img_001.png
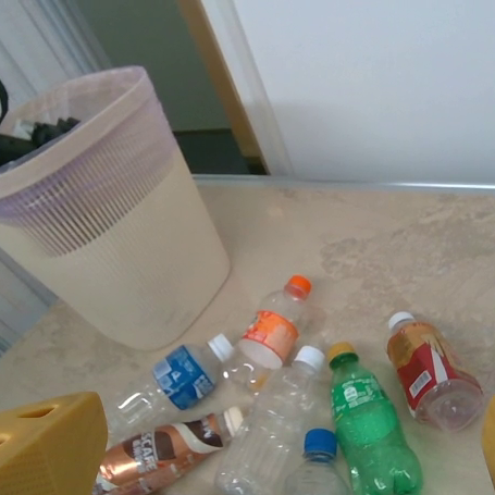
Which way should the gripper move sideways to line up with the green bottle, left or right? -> right
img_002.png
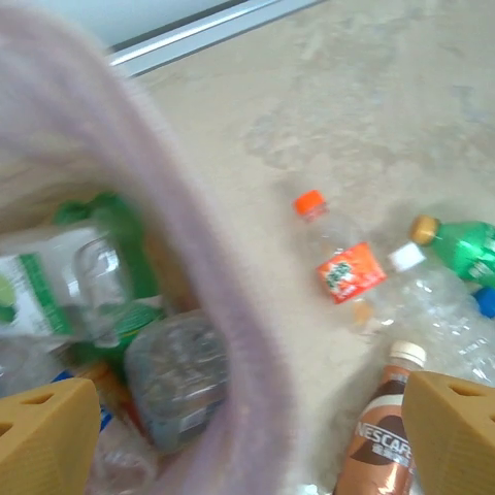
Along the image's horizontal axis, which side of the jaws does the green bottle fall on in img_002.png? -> right
